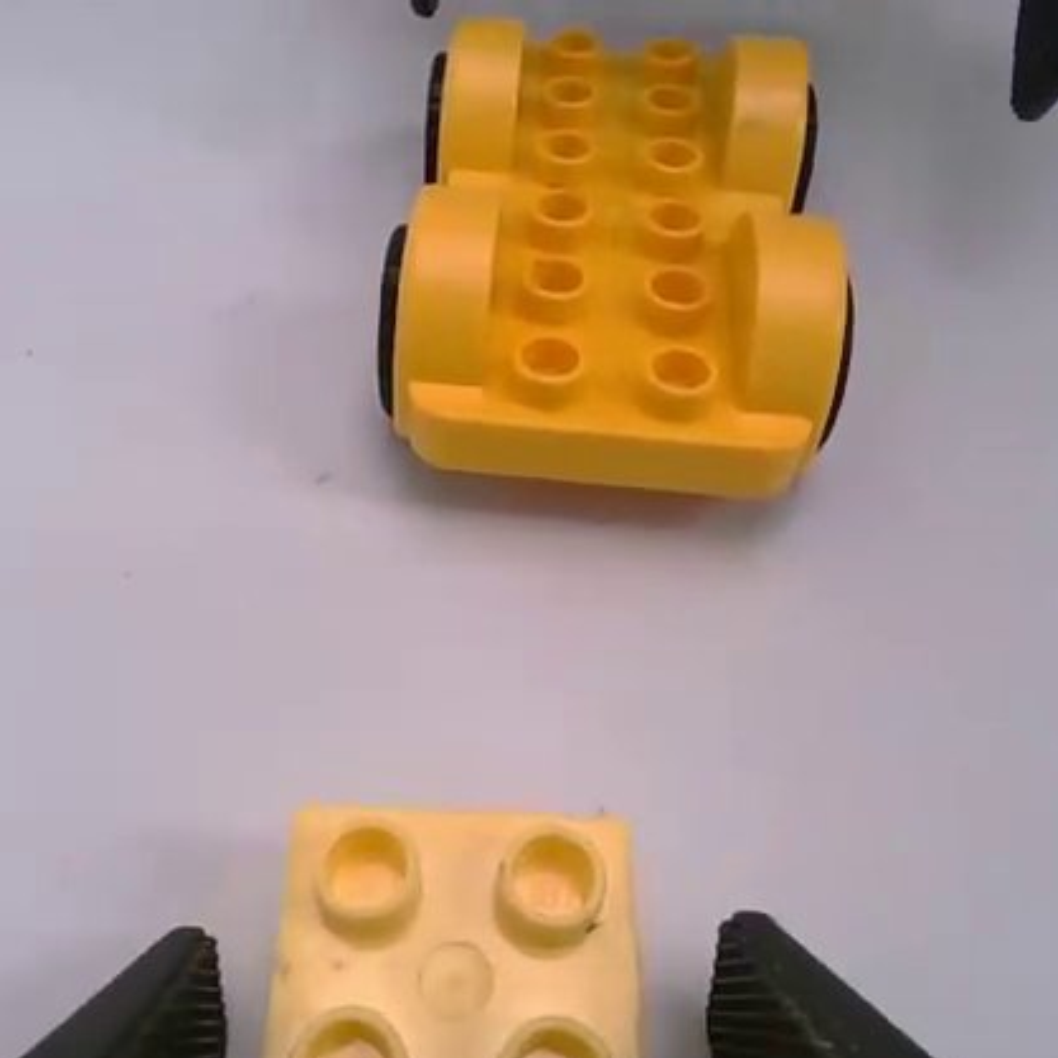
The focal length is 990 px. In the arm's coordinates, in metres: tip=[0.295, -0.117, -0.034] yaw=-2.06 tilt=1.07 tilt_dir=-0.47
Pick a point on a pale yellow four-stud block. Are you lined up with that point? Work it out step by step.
Pale yellow four-stud block: at (457, 975)
Where the gripper would land if it went straight down: (468, 977)
Offset right in the image ≈ -0.001 m
Offset up in the image ≈ -0.003 m
Image right, in the arm's axes = (cos(yaw), sin(yaw)) = (cos(-2.06), sin(-2.06)) = (-0.470, -0.883)
Image up, in the arm's axes = (-sin(yaw), cos(yaw)) = (0.883, -0.470)
Move = offset right · image right + offset up · image up = -0.001 · (-0.470, -0.883) + (-0.003) · (0.883, -0.470) = (-0.002, 0.002) m
Target = tip + move = (0.295, -0.117) + (-0.002, 0.002) = (0.293, -0.115) m
Distance to move = √((-0.002)² + 0.002²) = 0.003 m
Lined up (within 0.02 m)? 0.003 < 0.02, so yes
